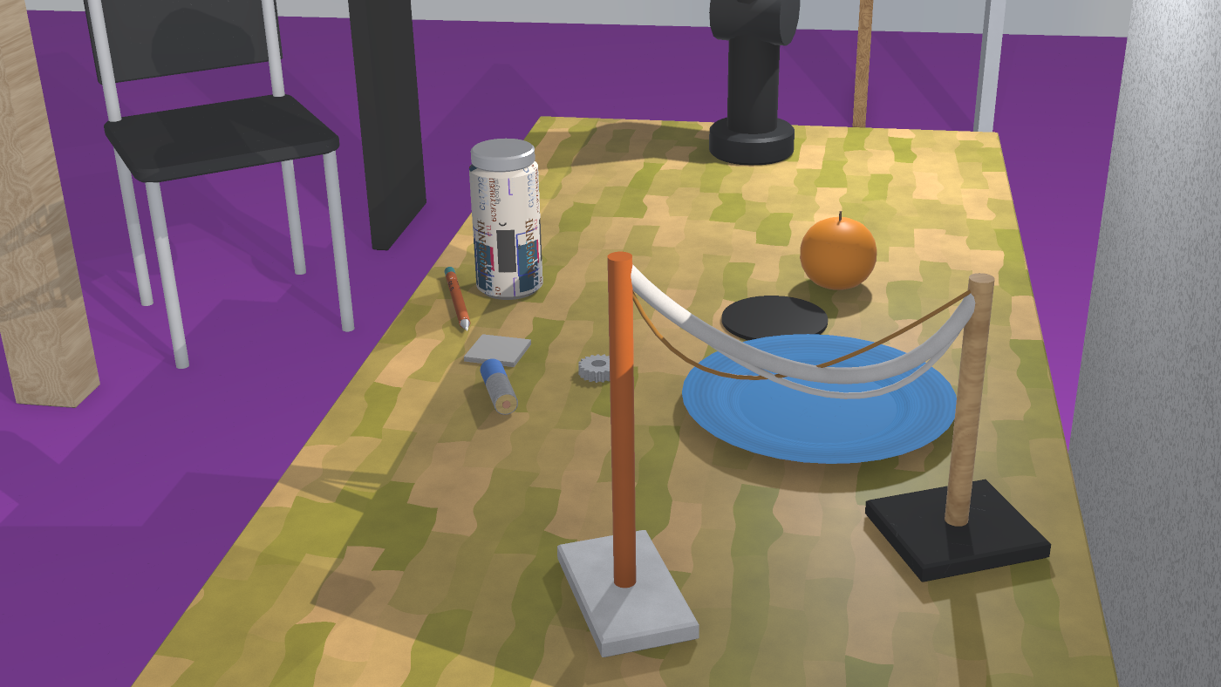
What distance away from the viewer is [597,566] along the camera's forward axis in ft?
3.34

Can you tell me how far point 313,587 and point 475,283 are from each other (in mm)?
539

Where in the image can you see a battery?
(499, 386)

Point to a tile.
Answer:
[498,350]

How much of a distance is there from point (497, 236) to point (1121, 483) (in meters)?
0.83

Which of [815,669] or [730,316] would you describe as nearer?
[815,669]

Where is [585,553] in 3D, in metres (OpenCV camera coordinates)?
(-0.018, 0.151, 1.034)

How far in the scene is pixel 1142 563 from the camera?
157.9cm

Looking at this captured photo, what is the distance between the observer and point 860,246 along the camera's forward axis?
1436mm

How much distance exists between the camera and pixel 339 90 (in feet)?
16.72

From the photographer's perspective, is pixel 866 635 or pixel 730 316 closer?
pixel 866 635

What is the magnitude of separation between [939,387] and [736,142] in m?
0.65

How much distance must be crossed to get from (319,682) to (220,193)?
3.43m

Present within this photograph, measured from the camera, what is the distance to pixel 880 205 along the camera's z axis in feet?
5.55

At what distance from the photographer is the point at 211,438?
287.7 cm

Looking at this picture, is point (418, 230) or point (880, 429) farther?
point (418, 230)

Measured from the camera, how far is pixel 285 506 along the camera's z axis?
1.12m

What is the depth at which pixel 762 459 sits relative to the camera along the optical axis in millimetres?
1175

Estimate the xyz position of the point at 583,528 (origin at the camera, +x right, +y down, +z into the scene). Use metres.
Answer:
(-0.021, 0.140, 1.089)
